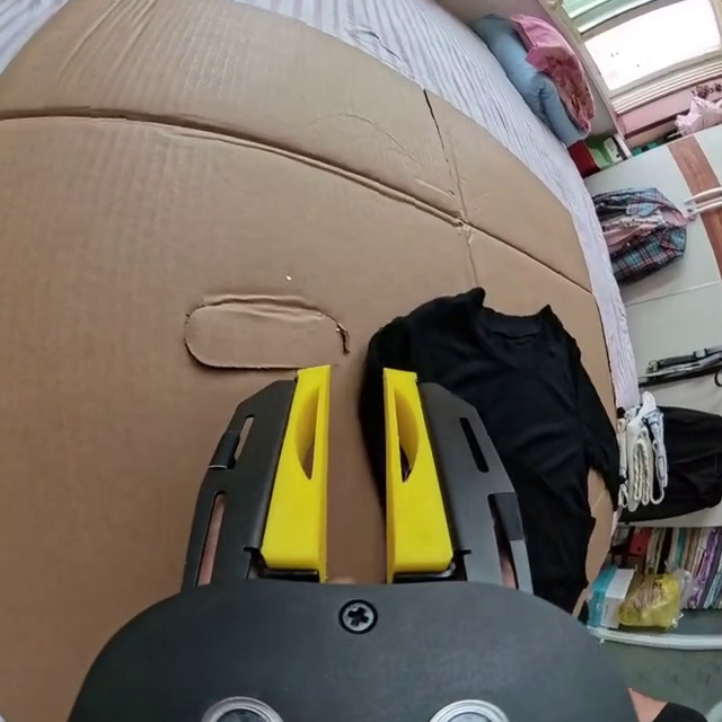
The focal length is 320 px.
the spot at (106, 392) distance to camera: 15.4 cm
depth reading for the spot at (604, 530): 71.2 cm
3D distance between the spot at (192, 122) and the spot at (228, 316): 18.8 cm
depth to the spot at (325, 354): 25.7 cm
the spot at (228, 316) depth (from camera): 21.0 cm
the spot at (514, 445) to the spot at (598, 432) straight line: 49.3 cm
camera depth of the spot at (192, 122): 20.9 cm
